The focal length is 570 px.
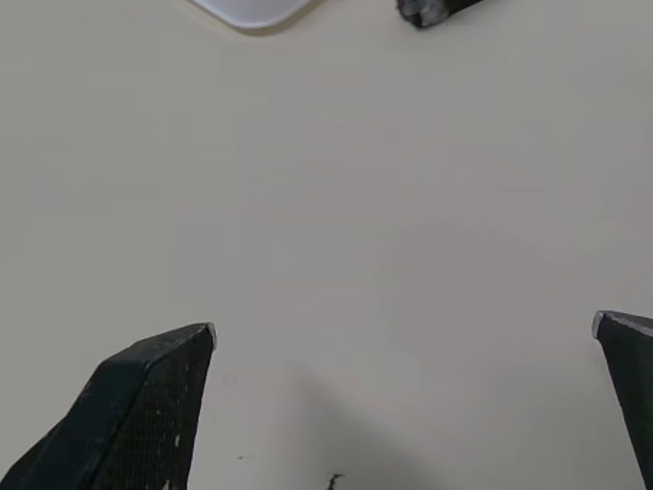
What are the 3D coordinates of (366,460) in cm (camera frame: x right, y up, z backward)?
(0.9, -4.8, -12.3)

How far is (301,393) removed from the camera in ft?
0.445

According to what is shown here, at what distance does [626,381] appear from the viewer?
0.089 m

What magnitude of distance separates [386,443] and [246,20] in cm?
17.6

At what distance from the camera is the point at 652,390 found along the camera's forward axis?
0.264 feet

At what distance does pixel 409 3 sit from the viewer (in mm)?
200

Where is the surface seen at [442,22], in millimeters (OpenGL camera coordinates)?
(42, 80, -206)

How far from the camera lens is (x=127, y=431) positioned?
0.215ft

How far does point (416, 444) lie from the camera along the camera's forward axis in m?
0.122

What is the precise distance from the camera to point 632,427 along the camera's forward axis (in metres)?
0.087

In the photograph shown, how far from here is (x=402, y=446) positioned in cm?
12.3

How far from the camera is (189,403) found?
0.088 metres

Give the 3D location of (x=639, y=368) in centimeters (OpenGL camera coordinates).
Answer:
(4.9, -1.9, -8.5)
